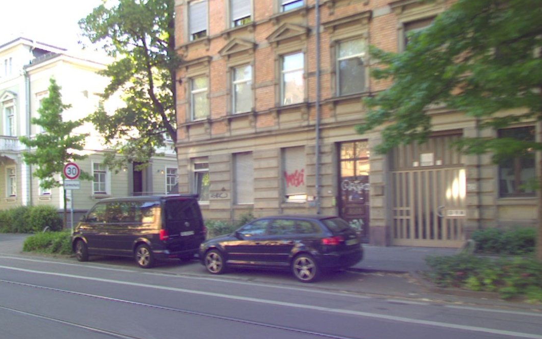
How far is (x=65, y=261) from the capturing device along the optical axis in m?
16.3

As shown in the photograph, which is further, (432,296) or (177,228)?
(177,228)

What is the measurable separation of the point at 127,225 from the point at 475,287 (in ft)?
29.6

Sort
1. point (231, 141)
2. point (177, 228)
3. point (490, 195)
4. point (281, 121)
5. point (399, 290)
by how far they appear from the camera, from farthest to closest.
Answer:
point (231, 141), point (281, 121), point (490, 195), point (177, 228), point (399, 290)

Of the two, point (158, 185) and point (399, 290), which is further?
point (158, 185)

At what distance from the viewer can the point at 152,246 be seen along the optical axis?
43.9 ft

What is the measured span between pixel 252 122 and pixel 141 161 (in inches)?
395

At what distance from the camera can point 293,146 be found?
19122mm

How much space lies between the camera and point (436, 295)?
946 cm

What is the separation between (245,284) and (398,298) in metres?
3.17

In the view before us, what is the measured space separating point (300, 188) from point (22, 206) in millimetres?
19593

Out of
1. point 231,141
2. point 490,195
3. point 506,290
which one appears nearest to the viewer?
point 506,290

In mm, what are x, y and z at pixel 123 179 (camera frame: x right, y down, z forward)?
(-9300, 568, 31171)

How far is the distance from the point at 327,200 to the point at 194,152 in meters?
6.71

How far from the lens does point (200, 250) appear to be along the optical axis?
12.9 m

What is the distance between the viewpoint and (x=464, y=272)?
1006 centimetres

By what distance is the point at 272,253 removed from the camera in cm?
1135

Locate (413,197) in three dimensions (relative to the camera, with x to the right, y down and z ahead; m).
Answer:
(4.54, 0.90, 16.86)

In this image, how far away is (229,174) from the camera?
20861 mm

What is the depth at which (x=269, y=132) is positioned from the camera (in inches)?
770

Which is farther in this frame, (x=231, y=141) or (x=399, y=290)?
(x=231, y=141)

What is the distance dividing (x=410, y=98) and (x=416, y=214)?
6772mm

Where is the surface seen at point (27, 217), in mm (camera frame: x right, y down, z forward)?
(-13439, 2516, 26694)
